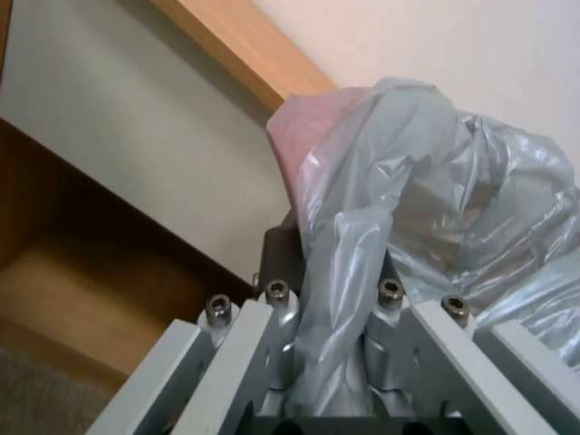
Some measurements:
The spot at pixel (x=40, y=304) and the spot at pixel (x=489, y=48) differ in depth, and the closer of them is the spot at pixel (x=40, y=304).
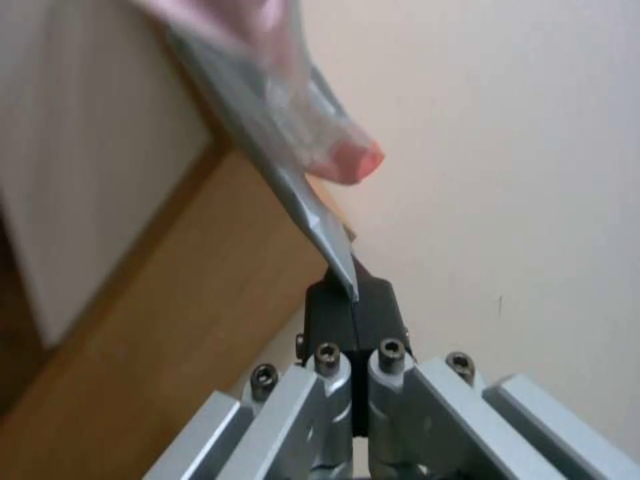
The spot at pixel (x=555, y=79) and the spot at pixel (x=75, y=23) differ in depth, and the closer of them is the spot at pixel (x=75, y=23).
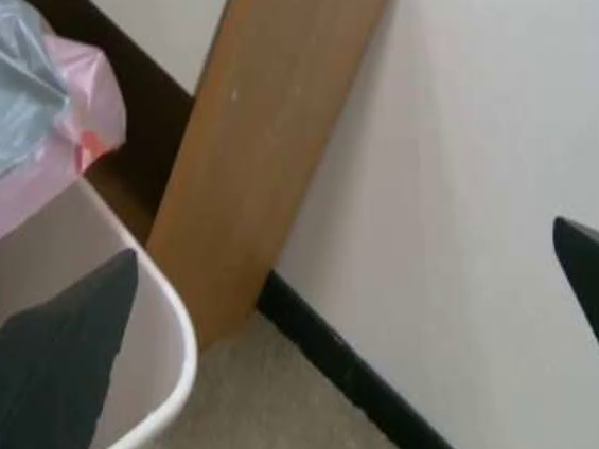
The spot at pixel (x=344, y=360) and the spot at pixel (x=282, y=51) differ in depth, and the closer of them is the spot at pixel (x=282, y=51).
